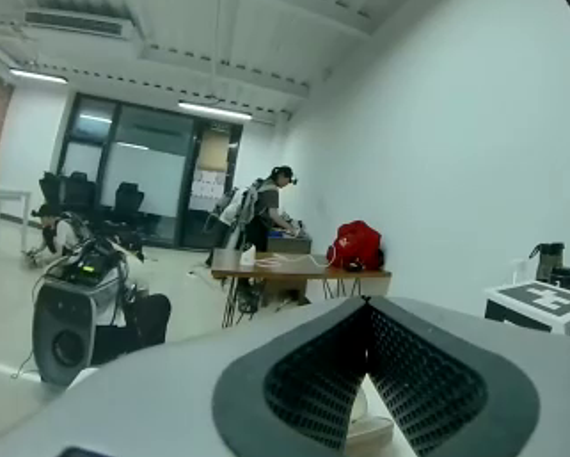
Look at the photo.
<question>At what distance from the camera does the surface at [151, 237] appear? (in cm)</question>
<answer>Approx. 498.1 cm</answer>
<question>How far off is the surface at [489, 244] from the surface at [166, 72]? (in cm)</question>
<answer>Approx. 482.0 cm</answer>
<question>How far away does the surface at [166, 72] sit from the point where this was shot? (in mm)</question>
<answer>Approx. 3902 mm</answer>
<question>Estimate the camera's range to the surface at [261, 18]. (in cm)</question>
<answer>Approx. 238.8 cm</answer>
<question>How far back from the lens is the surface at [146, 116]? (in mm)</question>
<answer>Approx. 4587 mm</answer>
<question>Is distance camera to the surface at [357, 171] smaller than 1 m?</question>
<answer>No</answer>
